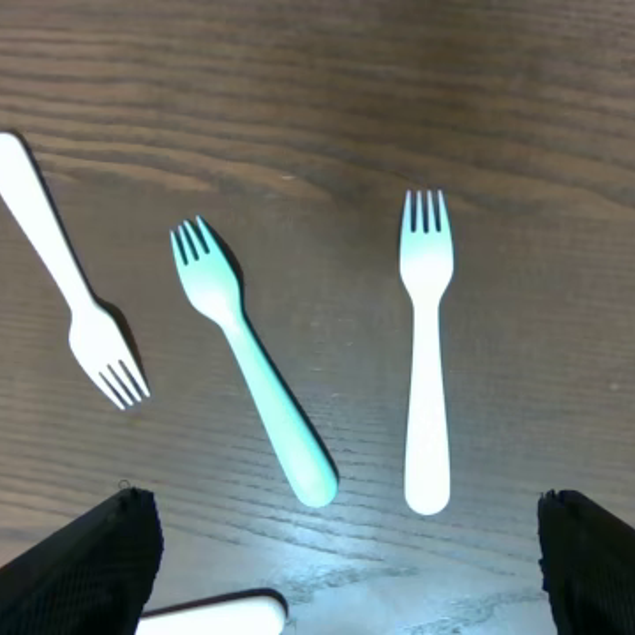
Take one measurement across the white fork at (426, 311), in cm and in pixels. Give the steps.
True size ≈ 15.9 cm
Edges: (426, 193), (426, 514)
Apparent size = 514 - 193 = 321 px
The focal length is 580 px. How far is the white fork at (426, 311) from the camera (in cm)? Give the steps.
Depth = focal length * true size / apparent size = 580 * 15.9 / 321 = 28.7 cm
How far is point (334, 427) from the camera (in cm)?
29.0
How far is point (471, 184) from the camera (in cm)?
28.8
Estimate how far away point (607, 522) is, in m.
0.078
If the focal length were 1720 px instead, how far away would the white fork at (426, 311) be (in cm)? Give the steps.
Depth = focal length * true size / apparent size = 1720 * 15.9 / 321 = 85.2 cm
